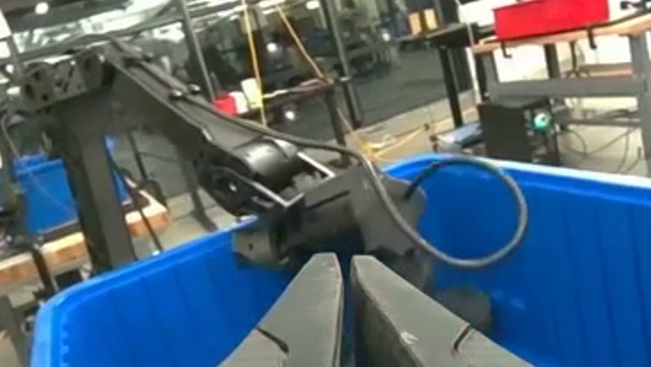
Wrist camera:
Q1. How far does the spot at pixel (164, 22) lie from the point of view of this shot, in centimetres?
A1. ~518.1 cm.

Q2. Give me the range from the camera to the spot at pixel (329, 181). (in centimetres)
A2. ~44.4 cm.

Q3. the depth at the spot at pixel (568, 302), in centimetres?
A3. ~51.2 cm.

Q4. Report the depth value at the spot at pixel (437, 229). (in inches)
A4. ~26.2 in.

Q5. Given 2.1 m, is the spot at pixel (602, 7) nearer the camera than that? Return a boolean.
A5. False

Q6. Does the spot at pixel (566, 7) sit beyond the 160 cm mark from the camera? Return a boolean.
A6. True

